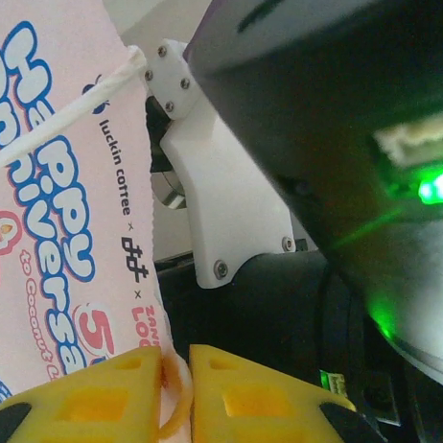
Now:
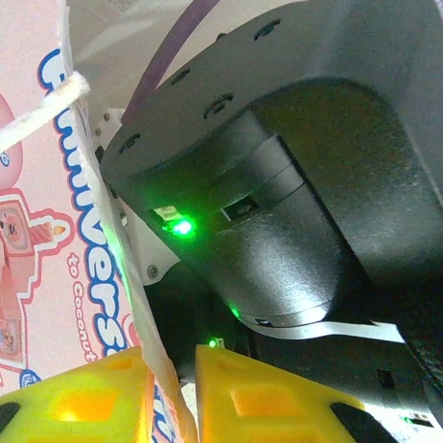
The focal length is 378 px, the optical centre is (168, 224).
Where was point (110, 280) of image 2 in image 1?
moved
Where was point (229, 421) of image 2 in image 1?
on the gripper
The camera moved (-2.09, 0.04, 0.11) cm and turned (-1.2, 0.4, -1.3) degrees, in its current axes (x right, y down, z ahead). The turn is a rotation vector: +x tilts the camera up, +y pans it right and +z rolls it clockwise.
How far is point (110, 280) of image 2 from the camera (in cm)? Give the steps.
Same point in image 1: it moved, so can't triangulate
Depth ~ 9.9 cm
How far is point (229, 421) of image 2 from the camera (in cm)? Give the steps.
Same point in image 1: it moves with the camera, so can't triangulate
Depth ~ 5.8 cm
